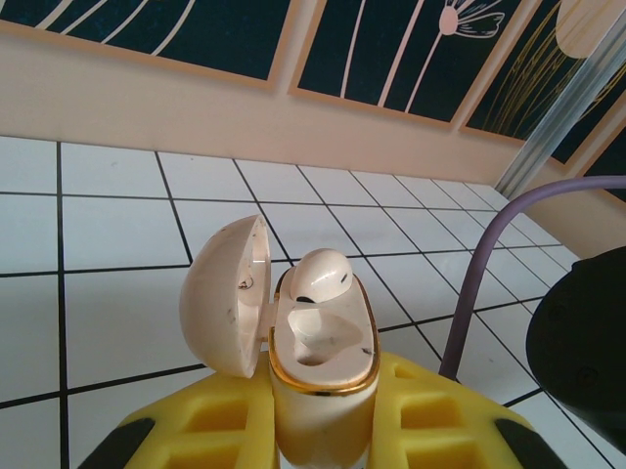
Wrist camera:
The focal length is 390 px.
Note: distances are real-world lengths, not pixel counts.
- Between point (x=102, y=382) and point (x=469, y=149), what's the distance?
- 710 mm
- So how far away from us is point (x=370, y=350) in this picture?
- 75 mm
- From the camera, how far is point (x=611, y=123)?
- 714 mm
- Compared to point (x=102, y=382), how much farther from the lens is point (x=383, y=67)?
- 295 mm
